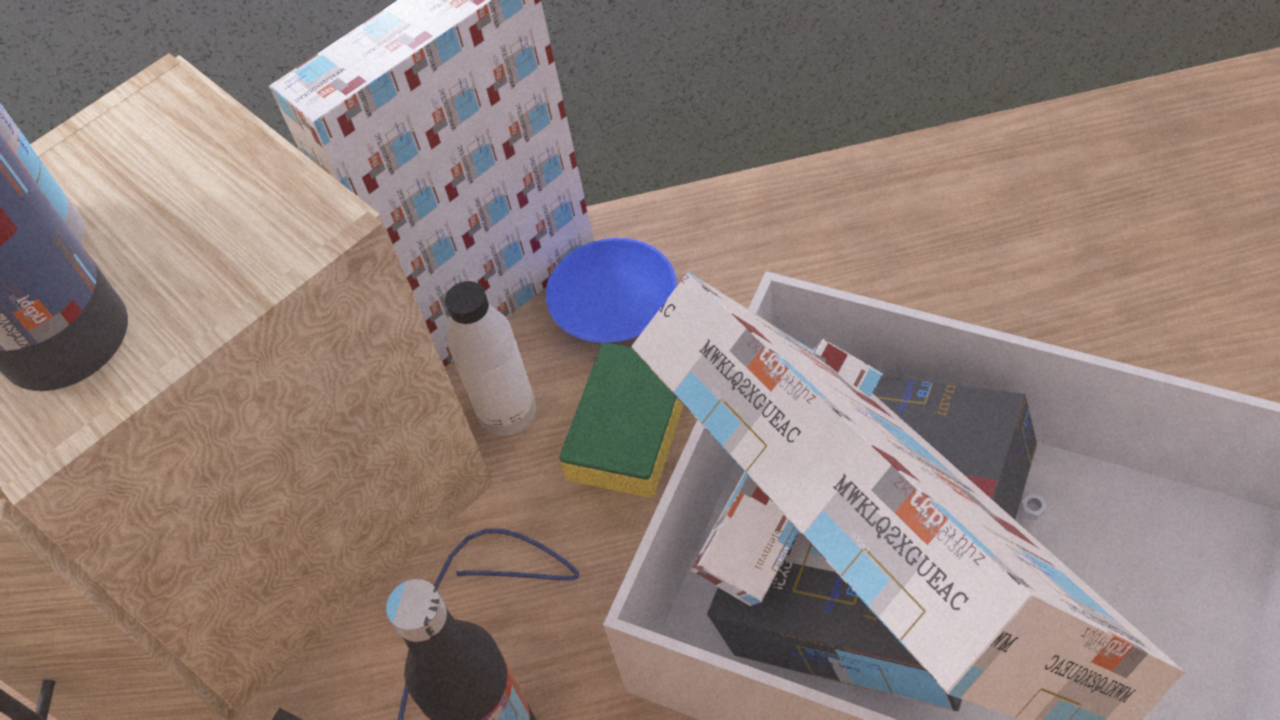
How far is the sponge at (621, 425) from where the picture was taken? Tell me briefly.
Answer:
991 mm or so.
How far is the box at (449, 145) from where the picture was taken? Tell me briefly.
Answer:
934 mm or so.
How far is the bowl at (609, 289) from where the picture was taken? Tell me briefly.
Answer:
1109 mm or so.
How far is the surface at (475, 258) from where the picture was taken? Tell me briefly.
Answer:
1031 mm or so.
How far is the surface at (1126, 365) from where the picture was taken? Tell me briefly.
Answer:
872 mm or so.
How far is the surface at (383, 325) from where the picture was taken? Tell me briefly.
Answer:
808 mm or so.
